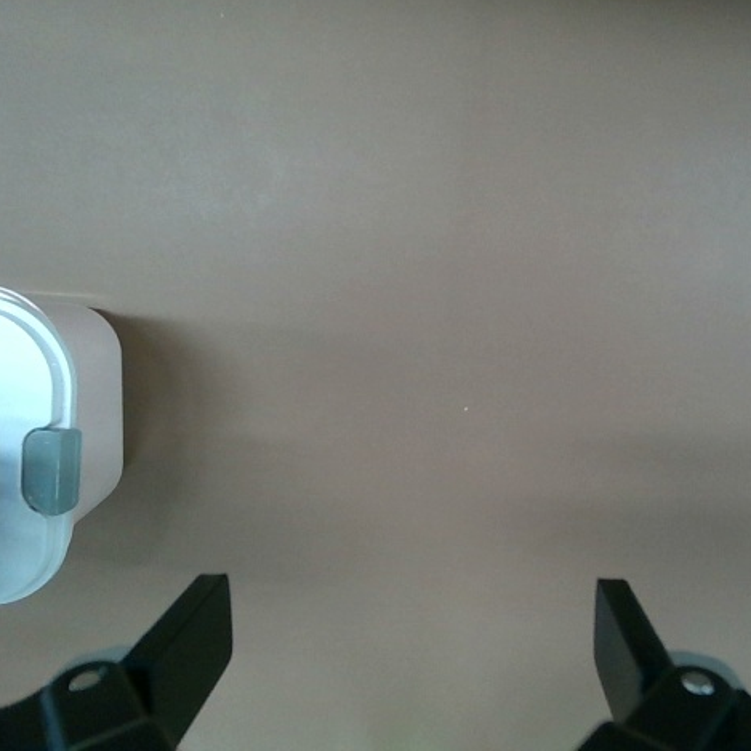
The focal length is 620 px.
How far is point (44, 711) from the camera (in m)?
0.10
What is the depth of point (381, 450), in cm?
60.8
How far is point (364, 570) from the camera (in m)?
0.63
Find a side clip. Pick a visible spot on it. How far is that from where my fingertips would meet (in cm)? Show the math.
Where the fingertips would meet: at (419, 594), depth: about 16.4 cm
Side clip: at (52, 469), depth: about 44.7 cm
Ahead = object depth - fingertip depth = 44.7 - 16.4 = 28.3 cm
Right of the fingertips: about -28.7 cm
Down from the fingertips: about 1.4 cm
Distance = sqrt(ahead^2 + right^2 + down^2) = sqrt(28.3^2 + (-28.7)^2 + 1.4^2) = 40.3 cm
